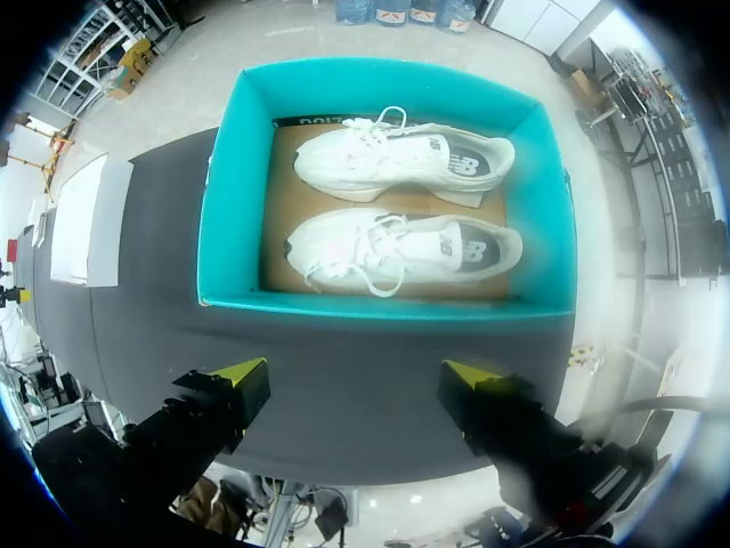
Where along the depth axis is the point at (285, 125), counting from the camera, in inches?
~13 inches

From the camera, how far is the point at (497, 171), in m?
~0.24 meters

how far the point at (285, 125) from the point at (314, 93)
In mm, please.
~96 millimeters

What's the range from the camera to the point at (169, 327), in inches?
~14 inches

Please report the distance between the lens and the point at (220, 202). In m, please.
~0.21 meters

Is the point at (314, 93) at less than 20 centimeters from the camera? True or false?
False

